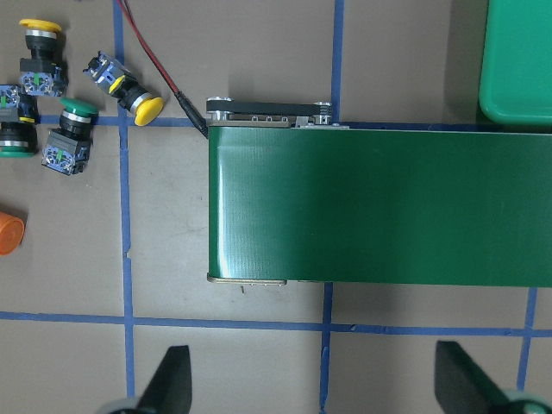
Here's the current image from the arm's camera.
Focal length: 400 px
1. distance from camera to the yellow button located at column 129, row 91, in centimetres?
It's roughly 41.5 centimetres from the lens.
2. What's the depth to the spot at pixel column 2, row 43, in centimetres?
It's roughly 44.5 centimetres from the lens.
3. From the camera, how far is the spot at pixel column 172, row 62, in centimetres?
Roughly 43.9 centimetres from the viewpoint.
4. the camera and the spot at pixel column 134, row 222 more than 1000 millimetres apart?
no
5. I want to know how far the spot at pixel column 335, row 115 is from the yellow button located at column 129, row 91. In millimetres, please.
They're about 219 millimetres apart.
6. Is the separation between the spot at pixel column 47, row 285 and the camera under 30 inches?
yes
